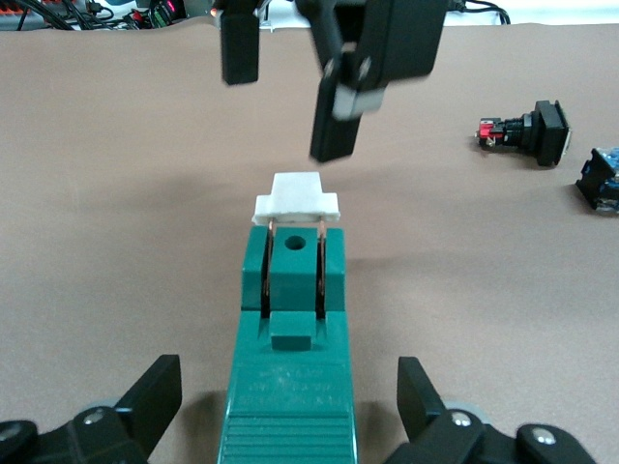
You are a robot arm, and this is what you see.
the white lever at [297, 199] distance (gripper tips): 8.2 centimeters.
depth at the load switch at [290, 353]: 13.8 centimeters.
TCP correction for the load switch at [290, 353]: Right by 0.2 centimeters and up by 2.1 centimeters.
